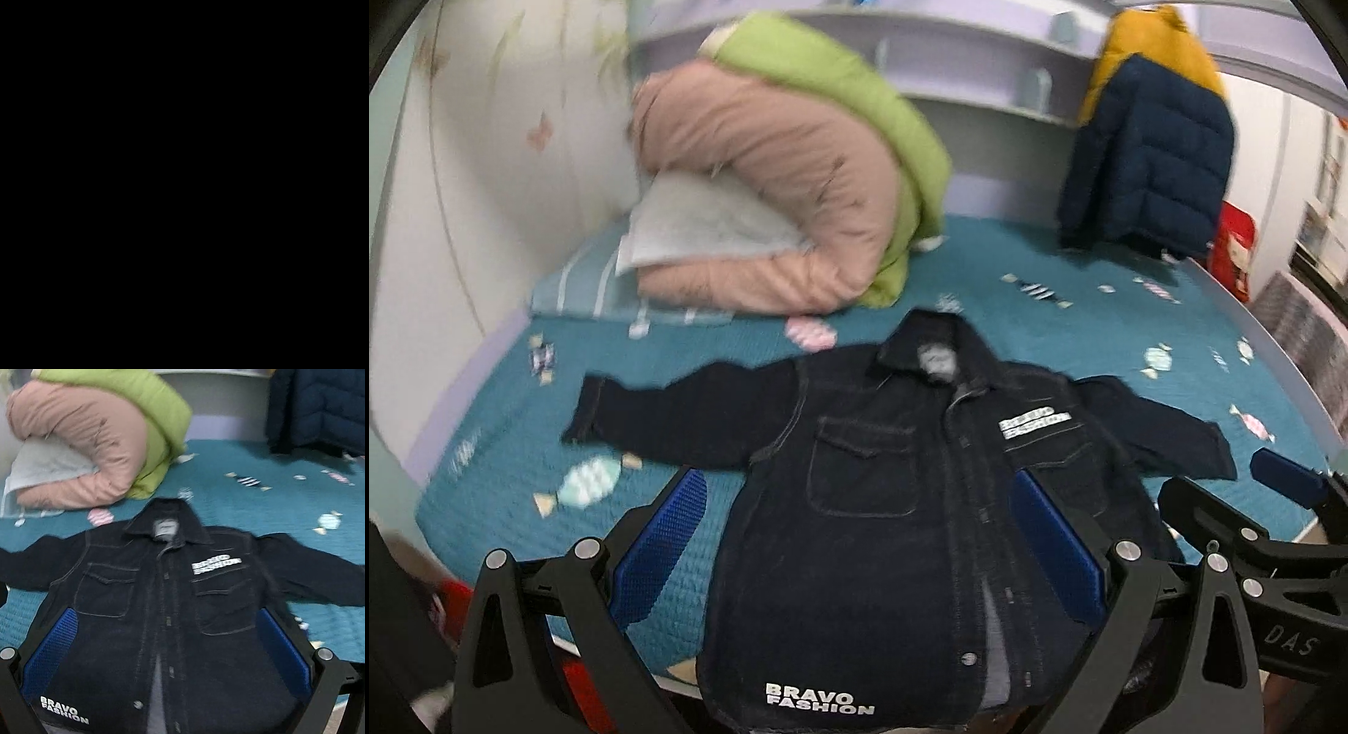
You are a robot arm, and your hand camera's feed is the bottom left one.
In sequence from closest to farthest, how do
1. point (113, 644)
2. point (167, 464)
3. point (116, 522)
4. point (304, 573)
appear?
point (113, 644) → point (304, 573) → point (116, 522) → point (167, 464)

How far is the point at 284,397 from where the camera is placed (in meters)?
0.656

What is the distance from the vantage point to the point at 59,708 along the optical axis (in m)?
0.264

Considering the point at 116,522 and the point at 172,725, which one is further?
the point at 116,522

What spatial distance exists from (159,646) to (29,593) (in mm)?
354

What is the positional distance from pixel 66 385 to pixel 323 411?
1.025 meters

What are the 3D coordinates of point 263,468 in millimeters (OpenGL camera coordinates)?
(360, 358, -874)

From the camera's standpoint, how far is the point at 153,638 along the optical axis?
1.268 ft

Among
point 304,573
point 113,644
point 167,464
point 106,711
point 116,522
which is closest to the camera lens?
point 106,711

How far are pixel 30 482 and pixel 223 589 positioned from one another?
67.2 centimetres

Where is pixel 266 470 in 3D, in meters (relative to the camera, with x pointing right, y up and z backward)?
(0.365, 0.348, -0.863)

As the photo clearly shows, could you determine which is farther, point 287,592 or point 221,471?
point 221,471

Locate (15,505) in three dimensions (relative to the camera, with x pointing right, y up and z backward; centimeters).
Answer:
(-62.5, 17.3, -64.6)

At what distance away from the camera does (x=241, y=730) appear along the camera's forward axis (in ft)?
0.913

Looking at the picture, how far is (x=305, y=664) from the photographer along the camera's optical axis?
76 millimetres

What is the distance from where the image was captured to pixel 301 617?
427 millimetres

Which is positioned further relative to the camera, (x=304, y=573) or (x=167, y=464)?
(x=167, y=464)

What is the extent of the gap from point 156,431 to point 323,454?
1.052m

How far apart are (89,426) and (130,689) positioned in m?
0.661

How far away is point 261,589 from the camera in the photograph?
44.1cm

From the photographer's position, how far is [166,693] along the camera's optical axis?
1.042 ft

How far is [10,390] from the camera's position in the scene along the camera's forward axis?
671 mm

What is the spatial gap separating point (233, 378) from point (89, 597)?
118.4cm
